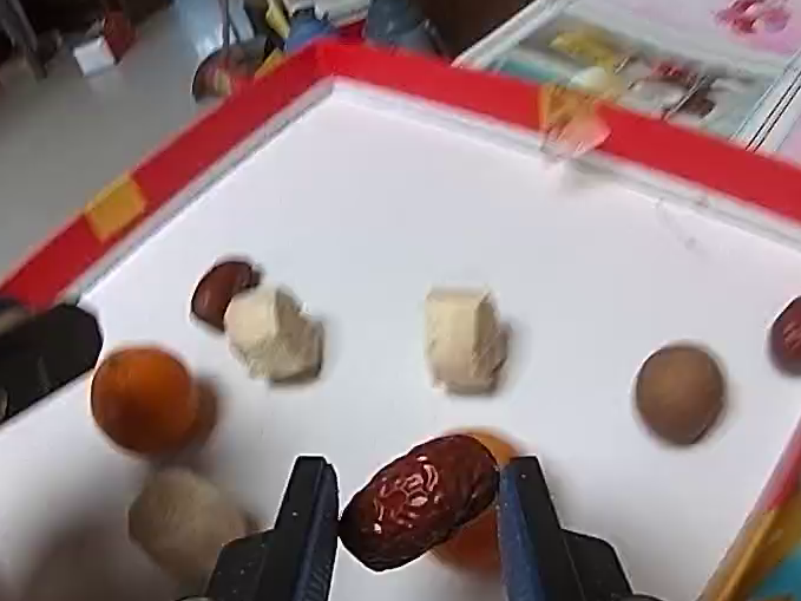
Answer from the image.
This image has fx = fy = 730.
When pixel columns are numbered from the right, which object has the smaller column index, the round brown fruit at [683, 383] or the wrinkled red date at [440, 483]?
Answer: the round brown fruit
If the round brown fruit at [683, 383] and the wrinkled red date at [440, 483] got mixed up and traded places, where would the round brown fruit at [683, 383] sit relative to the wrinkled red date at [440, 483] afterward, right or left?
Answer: left
